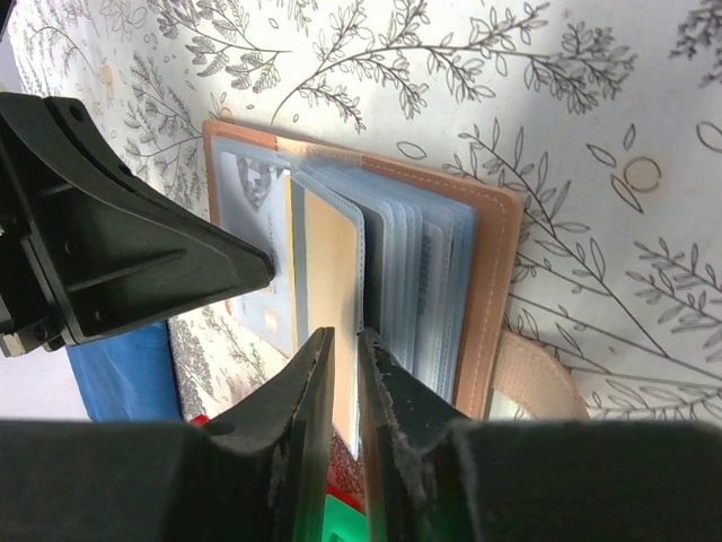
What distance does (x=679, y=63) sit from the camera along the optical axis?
0.096 m

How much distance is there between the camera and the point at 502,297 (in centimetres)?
13.7

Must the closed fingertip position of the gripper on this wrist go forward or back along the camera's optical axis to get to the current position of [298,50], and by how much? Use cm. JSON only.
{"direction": "forward", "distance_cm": 2.2}

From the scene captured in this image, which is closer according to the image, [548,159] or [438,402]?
[438,402]

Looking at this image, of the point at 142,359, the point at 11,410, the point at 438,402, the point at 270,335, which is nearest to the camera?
the point at 438,402

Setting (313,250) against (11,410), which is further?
(11,410)

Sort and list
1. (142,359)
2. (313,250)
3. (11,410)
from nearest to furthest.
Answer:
(313,250), (142,359), (11,410)

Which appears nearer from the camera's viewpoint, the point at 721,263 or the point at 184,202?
the point at 721,263

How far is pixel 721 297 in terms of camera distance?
103 mm

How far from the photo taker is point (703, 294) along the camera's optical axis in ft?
0.346

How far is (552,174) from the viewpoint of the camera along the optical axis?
0.121 m

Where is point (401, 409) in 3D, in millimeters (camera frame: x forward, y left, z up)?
(84, -7, -24)

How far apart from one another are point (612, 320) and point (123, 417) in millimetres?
461

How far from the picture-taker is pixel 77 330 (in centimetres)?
19.3

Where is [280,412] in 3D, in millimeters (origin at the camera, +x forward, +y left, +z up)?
(82, 14, -24)

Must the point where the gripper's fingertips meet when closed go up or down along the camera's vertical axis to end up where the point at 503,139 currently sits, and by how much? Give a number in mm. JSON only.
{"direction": "up", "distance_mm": 54}

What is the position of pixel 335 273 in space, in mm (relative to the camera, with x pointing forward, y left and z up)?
(156, 8, -1)

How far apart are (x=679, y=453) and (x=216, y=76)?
222mm

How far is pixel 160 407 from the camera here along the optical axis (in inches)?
15.02

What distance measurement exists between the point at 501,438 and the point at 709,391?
105 millimetres

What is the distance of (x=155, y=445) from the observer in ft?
0.104

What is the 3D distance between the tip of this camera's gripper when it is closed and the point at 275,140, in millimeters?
85

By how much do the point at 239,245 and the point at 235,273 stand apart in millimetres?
12

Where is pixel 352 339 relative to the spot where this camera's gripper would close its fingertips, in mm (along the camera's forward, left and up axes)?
(5, -2, -2)

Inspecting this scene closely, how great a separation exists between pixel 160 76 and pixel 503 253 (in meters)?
0.207

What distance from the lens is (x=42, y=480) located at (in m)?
0.030

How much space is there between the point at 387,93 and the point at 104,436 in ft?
0.449
